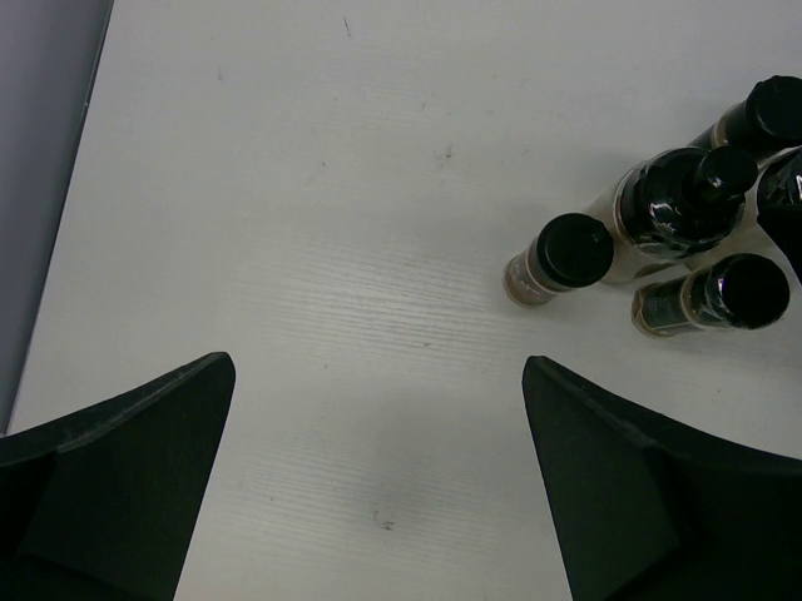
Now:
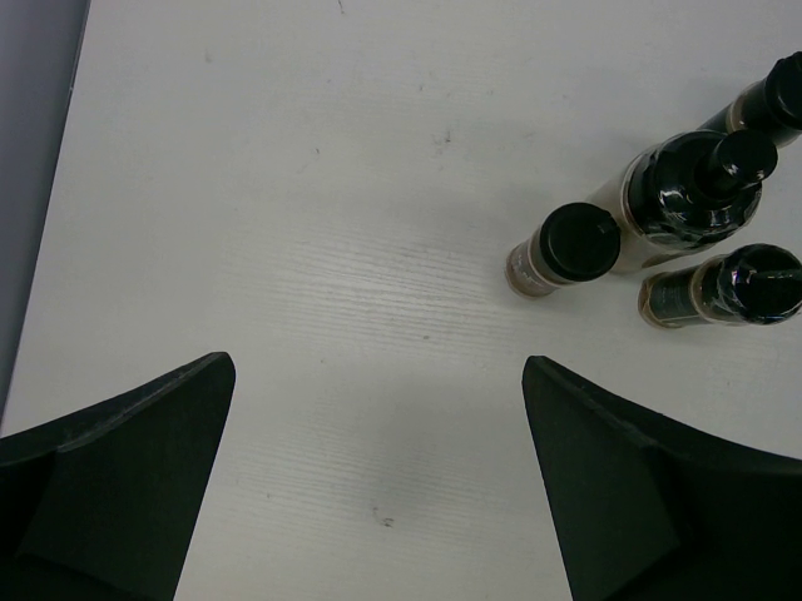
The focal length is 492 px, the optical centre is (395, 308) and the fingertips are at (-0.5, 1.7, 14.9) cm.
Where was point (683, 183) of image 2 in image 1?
[672, 196]
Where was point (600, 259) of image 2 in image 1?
[595, 266]
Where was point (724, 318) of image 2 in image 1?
[713, 324]
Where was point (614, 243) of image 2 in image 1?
[608, 251]
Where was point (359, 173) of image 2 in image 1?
[363, 186]
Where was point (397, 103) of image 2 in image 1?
[400, 120]
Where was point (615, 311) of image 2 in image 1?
[610, 320]
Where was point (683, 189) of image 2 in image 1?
[672, 201]
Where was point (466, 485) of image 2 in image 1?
[466, 488]
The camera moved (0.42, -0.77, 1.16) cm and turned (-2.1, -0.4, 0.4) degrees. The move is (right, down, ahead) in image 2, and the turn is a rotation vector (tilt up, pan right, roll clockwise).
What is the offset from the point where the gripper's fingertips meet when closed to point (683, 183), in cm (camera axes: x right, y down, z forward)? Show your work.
Same point in image 1: (672, 196)
Lens distortion: small
With the camera's turn undone = (672, 196) rotated by (2.1, 0.4, -0.4) degrees = (678, 174)
Parallax in y = 174 - 183 = -9 px, too small to triangulate
Estimated depth ≈ 23.4 cm
Right of the camera ≈ 13.9 cm
Down from the camera ≈ -6.1 cm
Offset = (right, down, depth) - fingertips = (13.9, -6.1, 23.4) - (-0.5, 1.7, 14.9) = (14.4, -7.8, 8.5) cm
Between the fingers? no
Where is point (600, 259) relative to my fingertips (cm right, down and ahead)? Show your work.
Same point in image 1: (595, 266)
Lens distortion: small
With the camera's turn undone = (595, 266) rotated by (2.1, 0.4, -0.4) degrees = (599, 246)
Parallax in y = 246 - 259 = -13 px
Pixels from centre = 246 - 308 = -62 px
Depth = (focal length × move down - pixels from centre × move ahead) / parallax = (492 × (-0.77) - (-62) × 1.16) / (-13) = (-378.84 - (-71.92)) / (-13) = -306.92 / (-13) = 23.6 cm
Right of the camera = (x - centre x) × depth / focal length = (600 - 395) × 23.6 / 492 = 9.8 cm
Down from the camera = (y - centre y) × depth / focal length = (259 - 308) × 23.6 / 492 = -2.4 cm
Offset = (right, down, depth) - fingertips = (9.8, -2.4, 23.6) - (-0.5, 1.7, 14.9) = (10.3, -4.1, 8.7) cm
Between the fingers? no
